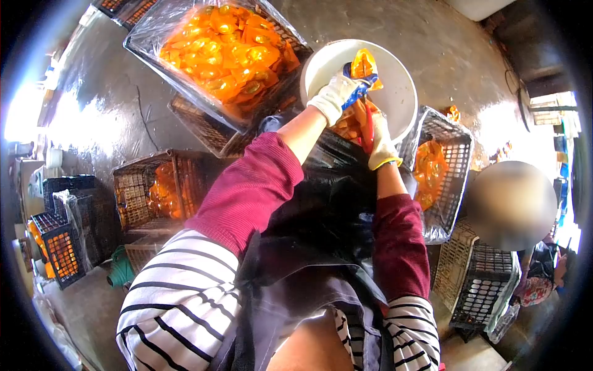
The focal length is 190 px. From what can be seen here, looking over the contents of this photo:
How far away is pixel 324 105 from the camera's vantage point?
30.1 cm

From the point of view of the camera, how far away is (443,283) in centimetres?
70.5

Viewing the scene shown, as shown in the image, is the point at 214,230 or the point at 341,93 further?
the point at 341,93

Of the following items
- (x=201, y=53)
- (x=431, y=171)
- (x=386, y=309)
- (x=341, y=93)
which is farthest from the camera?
(x=431, y=171)

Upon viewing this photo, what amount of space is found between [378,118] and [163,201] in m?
0.939

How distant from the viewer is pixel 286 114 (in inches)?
13.77

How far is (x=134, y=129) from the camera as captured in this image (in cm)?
76.0

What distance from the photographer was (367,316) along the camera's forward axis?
0.569ft

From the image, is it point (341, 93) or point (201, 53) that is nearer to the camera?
point (341, 93)

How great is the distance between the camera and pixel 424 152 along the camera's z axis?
0.672 m

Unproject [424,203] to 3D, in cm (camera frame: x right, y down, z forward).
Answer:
(54.7, 10.1, 68.6)

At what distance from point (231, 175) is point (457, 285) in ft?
3.584

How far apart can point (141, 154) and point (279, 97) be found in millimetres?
870

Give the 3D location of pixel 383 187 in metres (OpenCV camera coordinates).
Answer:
(0.159, 0.013, 0.330)

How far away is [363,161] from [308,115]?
0.152 metres

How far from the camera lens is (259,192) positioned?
25.0 centimetres

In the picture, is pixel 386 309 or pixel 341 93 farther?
pixel 341 93

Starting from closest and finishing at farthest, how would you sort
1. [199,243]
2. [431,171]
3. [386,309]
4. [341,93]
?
[199,243] → [386,309] → [341,93] → [431,171]

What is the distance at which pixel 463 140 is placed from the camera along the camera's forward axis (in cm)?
55.6

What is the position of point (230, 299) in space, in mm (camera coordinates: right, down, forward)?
(-58, 103, 134)

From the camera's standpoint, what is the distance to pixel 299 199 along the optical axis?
1.216 ft

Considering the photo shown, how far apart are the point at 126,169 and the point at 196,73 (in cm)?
63.6

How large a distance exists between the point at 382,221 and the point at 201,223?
0.289m
